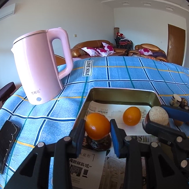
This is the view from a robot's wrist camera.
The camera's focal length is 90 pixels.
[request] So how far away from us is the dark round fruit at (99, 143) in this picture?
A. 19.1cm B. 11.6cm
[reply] B
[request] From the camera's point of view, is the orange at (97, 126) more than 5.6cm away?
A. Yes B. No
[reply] A
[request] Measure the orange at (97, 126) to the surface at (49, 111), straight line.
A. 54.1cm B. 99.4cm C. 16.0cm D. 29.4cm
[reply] C
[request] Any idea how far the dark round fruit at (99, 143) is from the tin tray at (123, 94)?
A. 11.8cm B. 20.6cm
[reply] A
